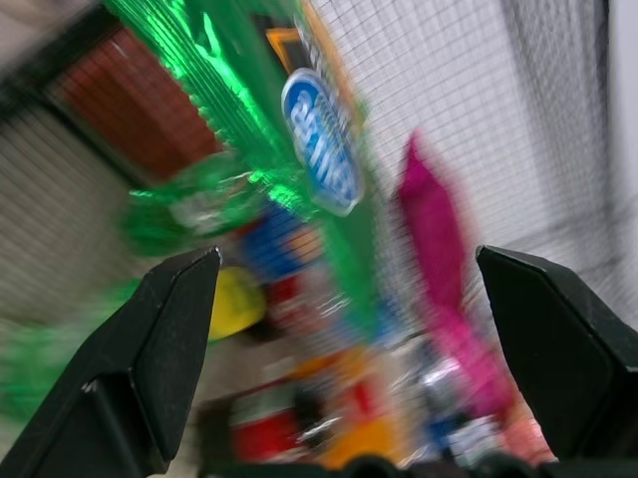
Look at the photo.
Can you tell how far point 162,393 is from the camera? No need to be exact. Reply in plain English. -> Point 162,393 sits 7 cm from the camera.
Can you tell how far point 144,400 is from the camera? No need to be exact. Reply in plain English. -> Point 144,400 sits 6 cm from the camera.
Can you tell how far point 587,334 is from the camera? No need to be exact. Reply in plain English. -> Point 587,334 sits 7 cm from the camera.
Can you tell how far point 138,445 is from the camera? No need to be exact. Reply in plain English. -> Point 138,445 sits 7 cm from the camera.
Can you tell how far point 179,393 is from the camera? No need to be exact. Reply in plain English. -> Point 179,393 sits 8 cm from the camera.
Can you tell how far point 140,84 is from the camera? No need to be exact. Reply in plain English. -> Point 140,84 sits 34 cm from the camera.
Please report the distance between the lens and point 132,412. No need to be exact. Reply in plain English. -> In this image, the depth of point 132,412 is roughly 6 cm.
